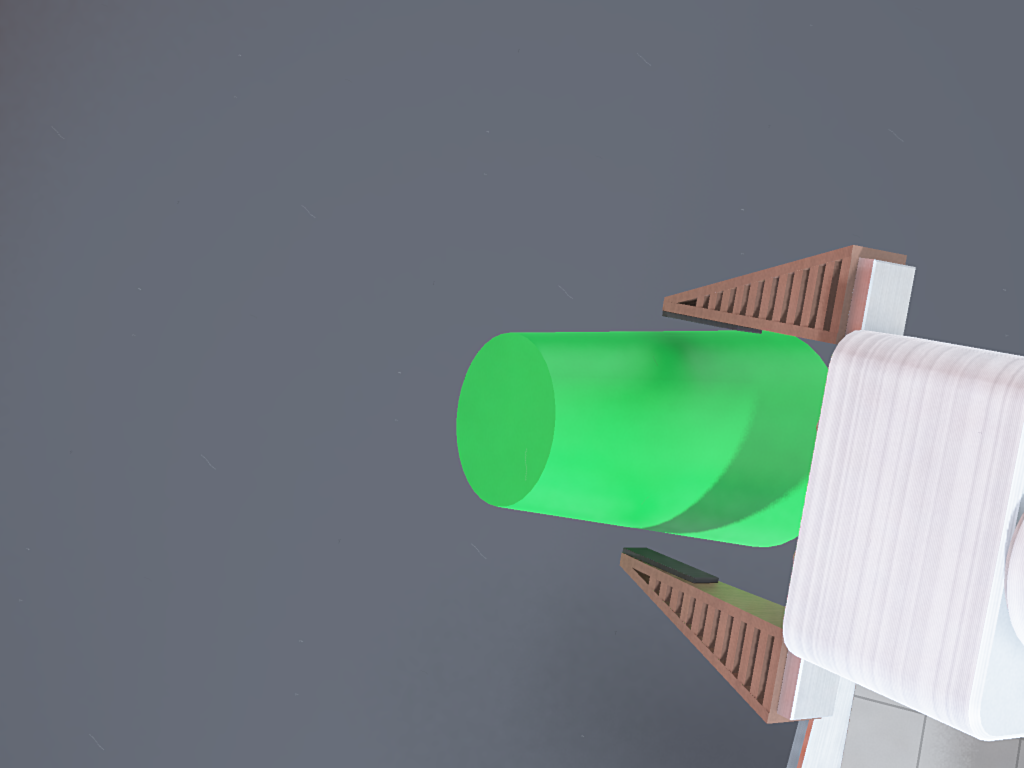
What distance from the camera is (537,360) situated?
0.387 meters

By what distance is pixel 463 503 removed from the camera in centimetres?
141.5

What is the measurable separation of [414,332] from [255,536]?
0.271 metres

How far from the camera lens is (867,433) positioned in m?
0.329

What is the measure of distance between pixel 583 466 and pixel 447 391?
3.496 ft

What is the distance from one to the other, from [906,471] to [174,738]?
3.800 feet

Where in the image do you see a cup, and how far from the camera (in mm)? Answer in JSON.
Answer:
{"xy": [646, 429], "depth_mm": 392}

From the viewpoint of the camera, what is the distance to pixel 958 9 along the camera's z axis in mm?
1583

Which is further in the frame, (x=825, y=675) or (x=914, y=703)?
(x=825, y=675)

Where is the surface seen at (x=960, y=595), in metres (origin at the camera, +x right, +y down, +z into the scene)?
(0.100, 0.047, 0.304)

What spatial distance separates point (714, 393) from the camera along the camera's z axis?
40.7 centimetres

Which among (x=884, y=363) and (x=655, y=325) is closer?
(x=884, y=363)

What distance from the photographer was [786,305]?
1.219 ft

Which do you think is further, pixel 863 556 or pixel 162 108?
pixel 162 108

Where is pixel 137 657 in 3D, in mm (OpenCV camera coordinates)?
(-374, 273, 1366)

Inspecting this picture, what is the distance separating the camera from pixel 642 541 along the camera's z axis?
1.407 meters

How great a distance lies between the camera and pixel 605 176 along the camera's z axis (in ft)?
4.981
